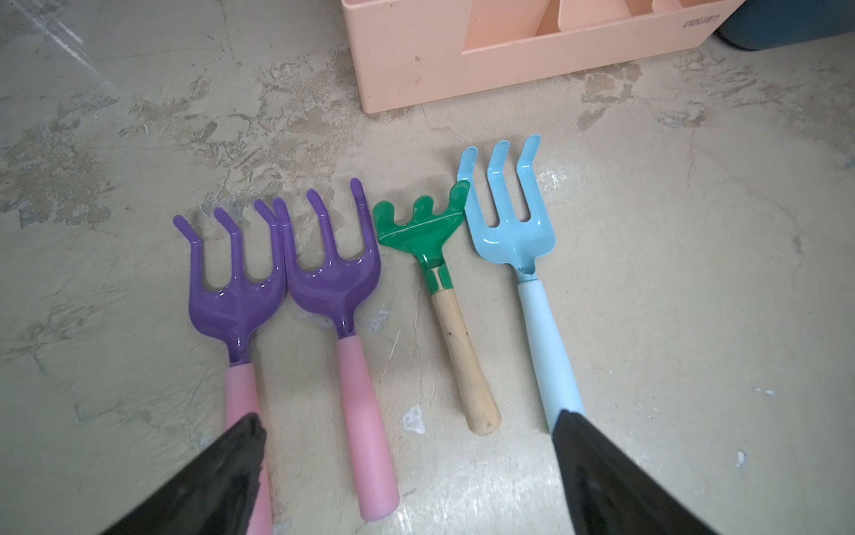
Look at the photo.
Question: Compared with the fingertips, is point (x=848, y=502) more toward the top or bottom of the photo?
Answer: Bottom.

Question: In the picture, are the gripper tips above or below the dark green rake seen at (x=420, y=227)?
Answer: Below.

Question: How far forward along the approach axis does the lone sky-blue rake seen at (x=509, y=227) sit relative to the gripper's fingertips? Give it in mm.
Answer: 161 mm.

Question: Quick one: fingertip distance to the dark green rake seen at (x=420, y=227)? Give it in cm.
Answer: 15.9 cm.

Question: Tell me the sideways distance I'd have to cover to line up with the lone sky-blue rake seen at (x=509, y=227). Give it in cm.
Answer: Right by 7.4 cm.

